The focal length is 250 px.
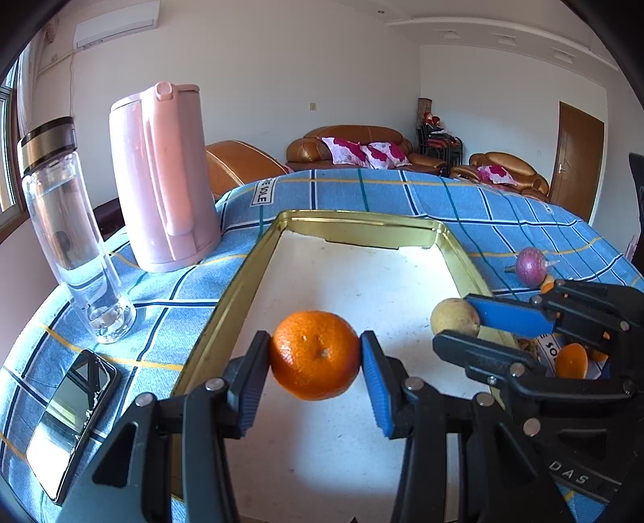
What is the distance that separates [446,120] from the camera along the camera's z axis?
10.417 feet

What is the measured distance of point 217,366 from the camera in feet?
0.478

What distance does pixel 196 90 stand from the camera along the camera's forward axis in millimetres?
207

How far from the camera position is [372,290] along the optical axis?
228mm

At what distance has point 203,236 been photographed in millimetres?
293

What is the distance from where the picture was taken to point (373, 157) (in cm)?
232.6

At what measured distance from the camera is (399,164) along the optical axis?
256.5 centimetres

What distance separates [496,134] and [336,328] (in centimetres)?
442.0

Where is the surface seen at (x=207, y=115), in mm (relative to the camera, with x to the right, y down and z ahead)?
(-981, -1465, 1756)

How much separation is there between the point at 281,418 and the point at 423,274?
0.202 m

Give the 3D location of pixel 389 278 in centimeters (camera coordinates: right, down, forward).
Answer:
(7.6, 0.3, 24.4)

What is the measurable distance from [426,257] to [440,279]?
4.1 centimetres

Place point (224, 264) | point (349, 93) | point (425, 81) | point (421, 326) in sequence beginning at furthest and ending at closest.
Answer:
point (425, 81), point (349, 93), point (224, 264), point (421, 326)

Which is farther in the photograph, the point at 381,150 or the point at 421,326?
the point at 381,150

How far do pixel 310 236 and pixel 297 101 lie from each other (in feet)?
8.788

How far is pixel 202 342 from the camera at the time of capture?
0.422 ft

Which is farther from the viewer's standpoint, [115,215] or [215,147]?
[115,215]
